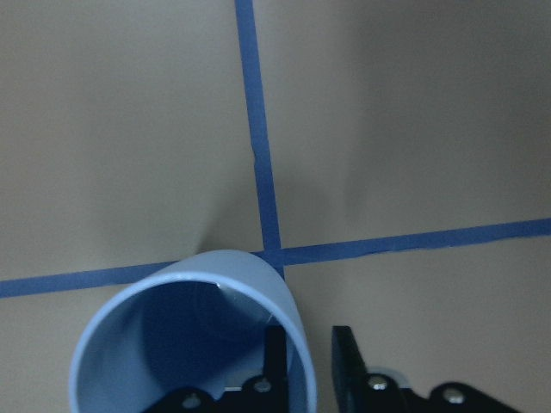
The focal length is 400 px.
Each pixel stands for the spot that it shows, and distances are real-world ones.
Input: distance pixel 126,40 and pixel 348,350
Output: 19.7 cm
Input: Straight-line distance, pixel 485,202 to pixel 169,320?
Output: 18.4 cm
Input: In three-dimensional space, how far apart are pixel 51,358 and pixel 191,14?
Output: 21.3 cm
